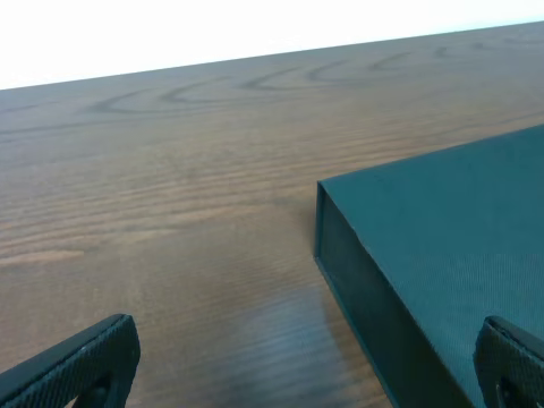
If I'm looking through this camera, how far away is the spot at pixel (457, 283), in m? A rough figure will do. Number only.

0.17

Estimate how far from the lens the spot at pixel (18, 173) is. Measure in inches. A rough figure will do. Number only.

15

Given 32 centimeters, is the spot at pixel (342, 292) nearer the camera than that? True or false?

True.

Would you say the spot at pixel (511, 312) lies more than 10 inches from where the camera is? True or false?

False.

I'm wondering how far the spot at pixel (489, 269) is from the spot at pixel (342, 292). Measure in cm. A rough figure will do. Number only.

10

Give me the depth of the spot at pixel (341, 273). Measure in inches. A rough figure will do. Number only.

9

